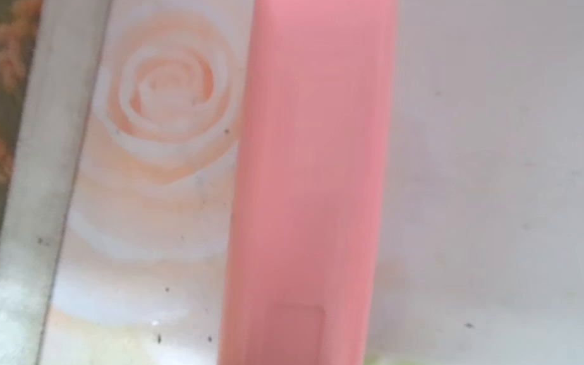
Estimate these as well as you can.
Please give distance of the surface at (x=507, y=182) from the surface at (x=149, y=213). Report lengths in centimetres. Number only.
8.9
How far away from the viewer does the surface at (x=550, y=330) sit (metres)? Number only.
0.112
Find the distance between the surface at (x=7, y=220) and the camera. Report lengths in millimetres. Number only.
103
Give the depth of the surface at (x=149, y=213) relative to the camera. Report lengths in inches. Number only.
4.2
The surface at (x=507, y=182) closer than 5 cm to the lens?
no
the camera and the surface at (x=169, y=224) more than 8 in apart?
no
